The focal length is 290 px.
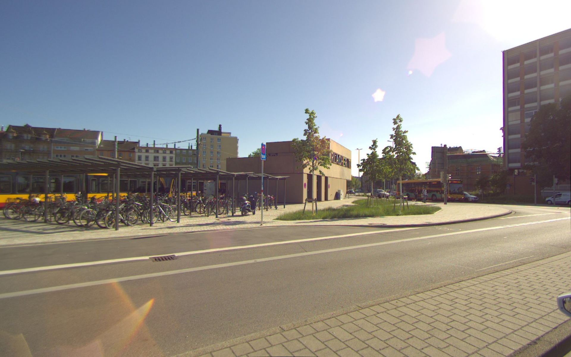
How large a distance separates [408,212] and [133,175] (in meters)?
18.2

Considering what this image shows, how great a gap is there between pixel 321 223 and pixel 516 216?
10.6m

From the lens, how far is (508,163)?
3070 inches

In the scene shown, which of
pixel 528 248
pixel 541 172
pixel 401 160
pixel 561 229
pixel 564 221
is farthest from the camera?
pixel 541 172

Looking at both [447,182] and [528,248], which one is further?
[447,182]

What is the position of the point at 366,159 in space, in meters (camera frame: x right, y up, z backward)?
(6.65, 1.71, -24.66)

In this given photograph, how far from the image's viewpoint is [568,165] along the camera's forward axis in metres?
44.9

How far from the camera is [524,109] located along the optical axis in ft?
248

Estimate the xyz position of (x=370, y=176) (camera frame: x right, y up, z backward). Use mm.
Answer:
(7028, 369, -24995)

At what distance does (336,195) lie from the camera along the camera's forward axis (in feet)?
129

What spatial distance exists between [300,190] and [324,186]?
27.6 feet

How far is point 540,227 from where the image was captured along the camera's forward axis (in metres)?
10.5

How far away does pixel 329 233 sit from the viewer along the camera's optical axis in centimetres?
964

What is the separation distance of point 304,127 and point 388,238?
374 inches

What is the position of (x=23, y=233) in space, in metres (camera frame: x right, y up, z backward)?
(-8.44, -1.62, -9.35)

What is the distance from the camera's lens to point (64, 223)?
11.7 metres

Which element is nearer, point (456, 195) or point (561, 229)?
point (561, 229)

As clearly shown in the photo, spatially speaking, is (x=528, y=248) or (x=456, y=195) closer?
(x=528, y=248)

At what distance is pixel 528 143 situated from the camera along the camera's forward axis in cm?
5215

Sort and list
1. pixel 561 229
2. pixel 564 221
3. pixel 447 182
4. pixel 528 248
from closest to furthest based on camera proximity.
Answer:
pixel 528 248
pixel 561 229
pixel 564 221
pixel 447 182

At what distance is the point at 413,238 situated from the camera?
855 cm

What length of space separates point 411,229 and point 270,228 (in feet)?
16.3

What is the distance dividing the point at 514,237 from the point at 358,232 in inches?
174
